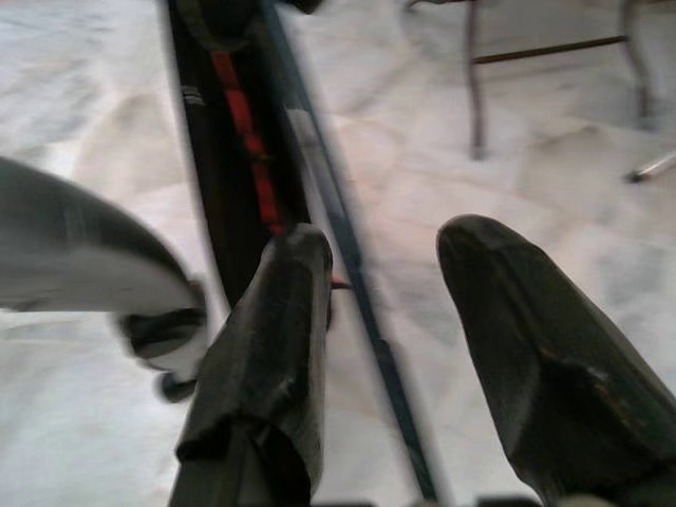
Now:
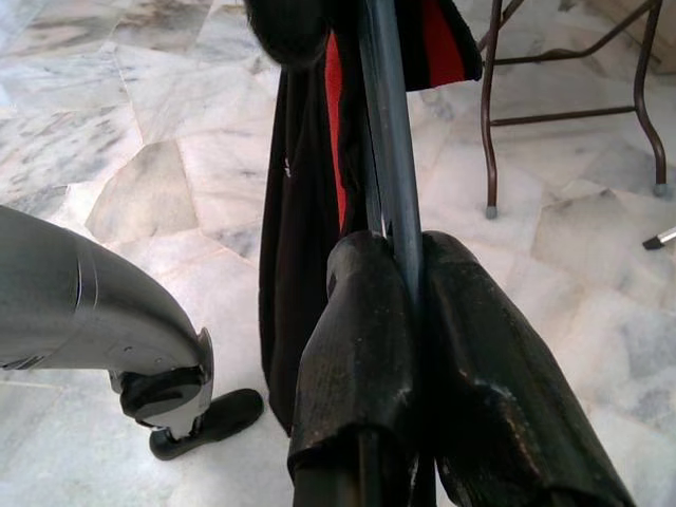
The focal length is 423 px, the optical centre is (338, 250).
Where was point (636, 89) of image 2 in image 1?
[626, 16]
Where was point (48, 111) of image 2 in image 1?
[14, 67]
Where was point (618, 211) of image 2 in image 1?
[602, 146]
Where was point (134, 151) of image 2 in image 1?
[111, 106]
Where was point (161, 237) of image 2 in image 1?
[148, 193]
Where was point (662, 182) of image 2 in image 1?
[645, 115]
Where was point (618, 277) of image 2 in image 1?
[602, 211]
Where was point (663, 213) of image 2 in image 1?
[646, 146]
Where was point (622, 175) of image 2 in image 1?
[607, 109]
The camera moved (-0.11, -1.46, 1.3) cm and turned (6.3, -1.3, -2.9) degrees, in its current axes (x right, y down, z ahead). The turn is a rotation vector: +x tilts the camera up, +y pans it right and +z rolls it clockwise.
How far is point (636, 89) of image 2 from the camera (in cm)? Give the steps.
Same point in image 1: (626, 16)
Lens distortion: small
Without the rotation = (626, 16) rotated by (-6.3, 1.3, 2.9) degrees = (635, 85)
Shift in y = 85 - 89 = -4 px, too small to triangulate
Depth by eye: about 104.0 cm
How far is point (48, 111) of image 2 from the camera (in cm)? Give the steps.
Same point in image 1: (14, 67)
Lens distortion: small
Without the rotation = (14, 67) rotated by (-6.3, 1.3, 2.9) degrees = (50, 108)
Shift in y = 108 - 111 = -3 px, too small to triangulate
Depth by eye: about 121.2 cm
